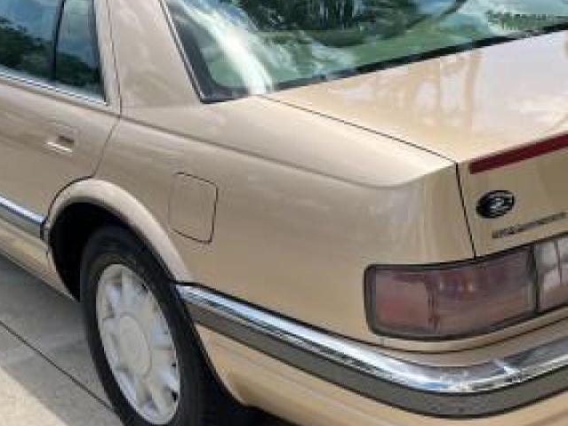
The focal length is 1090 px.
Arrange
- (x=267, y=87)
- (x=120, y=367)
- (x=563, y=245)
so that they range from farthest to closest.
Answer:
(x=120, y=367) → (x=267, y=87) → (x=563, y=245)

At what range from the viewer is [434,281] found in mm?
2316

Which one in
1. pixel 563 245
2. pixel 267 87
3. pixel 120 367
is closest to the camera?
pixel 563 245

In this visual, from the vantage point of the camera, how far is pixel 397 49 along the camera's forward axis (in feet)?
10.2

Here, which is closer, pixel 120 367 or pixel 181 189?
pixel 181 189

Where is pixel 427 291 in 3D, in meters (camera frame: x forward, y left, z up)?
(2.32, -0.31, -0.17)

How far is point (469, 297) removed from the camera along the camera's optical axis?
2334mm

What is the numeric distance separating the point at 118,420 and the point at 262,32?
53.1 inches

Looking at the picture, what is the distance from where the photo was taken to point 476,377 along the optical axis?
2301 mm

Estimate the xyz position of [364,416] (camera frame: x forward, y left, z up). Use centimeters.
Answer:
(247, -18, -46)

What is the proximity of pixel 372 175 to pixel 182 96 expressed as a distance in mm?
766

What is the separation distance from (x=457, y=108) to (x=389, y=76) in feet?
1.10

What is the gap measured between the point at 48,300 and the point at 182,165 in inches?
75.0

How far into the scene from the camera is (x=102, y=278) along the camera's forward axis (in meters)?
3.34

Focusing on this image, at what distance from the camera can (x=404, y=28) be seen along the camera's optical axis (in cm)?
326

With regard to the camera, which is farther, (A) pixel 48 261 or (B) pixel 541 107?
(A) pixel 48 261

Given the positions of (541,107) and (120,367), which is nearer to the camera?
(541,107)

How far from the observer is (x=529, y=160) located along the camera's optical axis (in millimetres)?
2380

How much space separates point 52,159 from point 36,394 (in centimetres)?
87

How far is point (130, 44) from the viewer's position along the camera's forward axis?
10.4 feet

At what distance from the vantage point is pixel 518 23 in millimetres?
3370

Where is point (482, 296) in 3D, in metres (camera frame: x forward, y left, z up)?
(2.34, -0.43, -0.18)

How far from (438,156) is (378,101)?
411 mm
